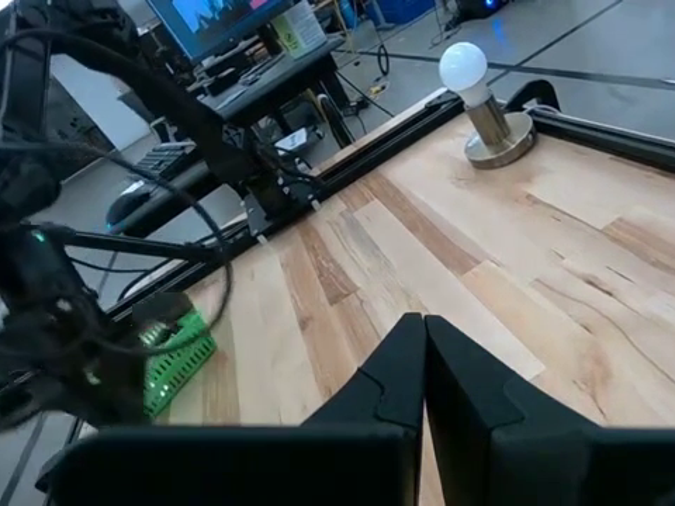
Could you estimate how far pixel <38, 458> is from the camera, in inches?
About 93.4 inches from the camera.
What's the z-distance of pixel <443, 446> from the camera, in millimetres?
It's roughly 79 millimetres from the lens.
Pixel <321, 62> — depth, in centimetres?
Close to 118.7 centimetres.
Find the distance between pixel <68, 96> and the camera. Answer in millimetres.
4310 millimetres.
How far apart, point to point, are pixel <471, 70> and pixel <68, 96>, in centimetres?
They're about 472.4 centimetres apart.
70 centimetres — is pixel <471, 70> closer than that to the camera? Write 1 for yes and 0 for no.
1
